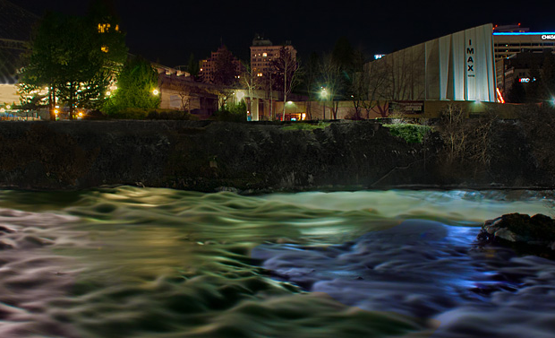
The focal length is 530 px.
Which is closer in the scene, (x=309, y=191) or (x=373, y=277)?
(x=373, y=277)

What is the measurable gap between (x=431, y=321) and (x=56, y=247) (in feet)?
29.0

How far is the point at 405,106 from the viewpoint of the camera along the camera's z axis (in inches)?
1947

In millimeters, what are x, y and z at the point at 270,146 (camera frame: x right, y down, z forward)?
(-349, -1068, 25423)

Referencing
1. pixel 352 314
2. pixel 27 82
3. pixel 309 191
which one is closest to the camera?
pixel 352 314

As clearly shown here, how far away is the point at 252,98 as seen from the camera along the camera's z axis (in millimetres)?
64958

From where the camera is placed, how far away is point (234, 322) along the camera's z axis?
7.94 metres

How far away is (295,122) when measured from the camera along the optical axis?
30.0 m

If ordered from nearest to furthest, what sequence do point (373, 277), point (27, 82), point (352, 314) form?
point (352, 314) < point (373, 277) < point (27, 82)

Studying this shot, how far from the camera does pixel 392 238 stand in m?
14.7

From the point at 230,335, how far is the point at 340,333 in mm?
1577

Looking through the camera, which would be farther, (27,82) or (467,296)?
(27,82)

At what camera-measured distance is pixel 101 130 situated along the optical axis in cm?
2415

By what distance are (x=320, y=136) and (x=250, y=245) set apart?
525 inches

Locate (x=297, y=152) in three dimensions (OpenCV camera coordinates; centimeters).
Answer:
(92, -77, 2545)

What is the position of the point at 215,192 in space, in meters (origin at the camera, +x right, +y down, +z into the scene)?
(-2.62, 0.97, 22.12)

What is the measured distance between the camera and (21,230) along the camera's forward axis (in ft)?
46.1

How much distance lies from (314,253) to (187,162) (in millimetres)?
12283

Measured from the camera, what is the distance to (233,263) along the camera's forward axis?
38.2 ft

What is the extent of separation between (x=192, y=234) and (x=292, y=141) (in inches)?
464

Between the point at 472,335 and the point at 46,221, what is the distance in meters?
12.4

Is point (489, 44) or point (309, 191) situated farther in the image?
point (489, 44)

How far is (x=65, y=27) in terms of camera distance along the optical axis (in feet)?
123
